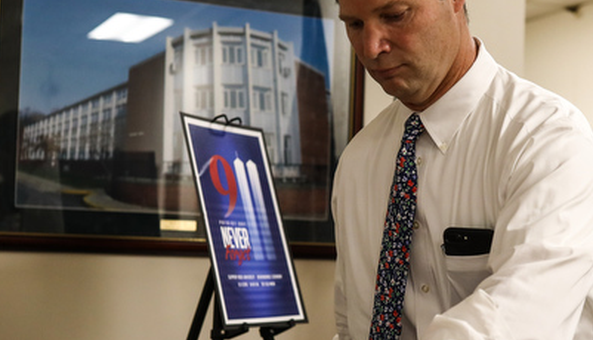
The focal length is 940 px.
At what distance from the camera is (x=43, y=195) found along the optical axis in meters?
3.19

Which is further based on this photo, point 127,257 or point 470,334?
point 127,257

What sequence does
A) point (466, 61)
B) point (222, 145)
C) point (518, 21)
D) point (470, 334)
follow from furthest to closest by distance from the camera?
point (518, 21) → point (222, 145) → point (466, 61) → point (470, 334)

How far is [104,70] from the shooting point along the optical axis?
10.8ft

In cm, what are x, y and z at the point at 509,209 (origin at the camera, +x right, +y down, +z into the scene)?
(31, 6, 135)

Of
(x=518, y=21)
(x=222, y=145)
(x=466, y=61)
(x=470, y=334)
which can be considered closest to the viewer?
(x=470, y=334)

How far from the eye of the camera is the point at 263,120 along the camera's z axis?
11.3 feet

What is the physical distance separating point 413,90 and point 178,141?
6.23 feet

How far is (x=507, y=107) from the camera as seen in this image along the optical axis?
1.53 metres

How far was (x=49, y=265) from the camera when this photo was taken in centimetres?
320

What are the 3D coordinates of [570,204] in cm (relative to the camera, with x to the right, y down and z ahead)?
(39, 5, 131)

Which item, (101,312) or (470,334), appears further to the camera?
(101,312)

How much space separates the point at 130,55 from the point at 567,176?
2.24 meters

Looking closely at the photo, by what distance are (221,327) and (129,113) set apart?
876mm

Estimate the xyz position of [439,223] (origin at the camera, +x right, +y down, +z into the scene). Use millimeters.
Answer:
(239, 90, 1554)

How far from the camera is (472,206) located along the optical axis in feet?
5.00

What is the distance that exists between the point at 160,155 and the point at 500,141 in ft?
6.57

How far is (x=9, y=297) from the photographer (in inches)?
124

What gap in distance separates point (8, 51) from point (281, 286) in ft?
3.84

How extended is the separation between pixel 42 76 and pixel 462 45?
1.96 metres

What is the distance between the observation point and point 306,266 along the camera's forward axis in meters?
3.49

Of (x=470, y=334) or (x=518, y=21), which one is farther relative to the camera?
(x=518, y=21)

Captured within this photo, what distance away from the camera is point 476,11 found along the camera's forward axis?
12.1 ft
